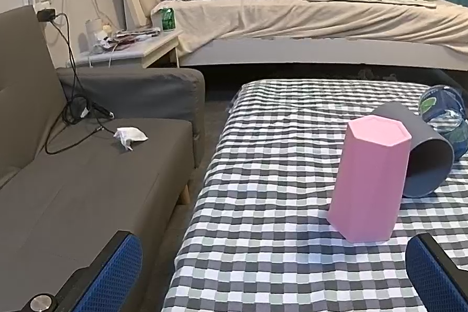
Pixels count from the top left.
1. Before I do anything, I need to know how wide the pink hexagonal cup at pixel (364, 206) is.
Options: 3.1 cm | 9.5 cm | 5.5 cm
5.5 cm
2. Tell which is farther away: the grey round cup at pixel (431, 152) or the pink hexagonal cup at pixel (364, 206).
Options: the grey round cup | the pink hexagonal cup
the grey round cup
3. Distance of the grey round cup at pixel (431, 152) relative to the pink hexagonal cup at pixel (364, 206)?
Options: 12.6 cm | 7.6 cm | 2.8 cm | 4.6 cm
12.6 cm
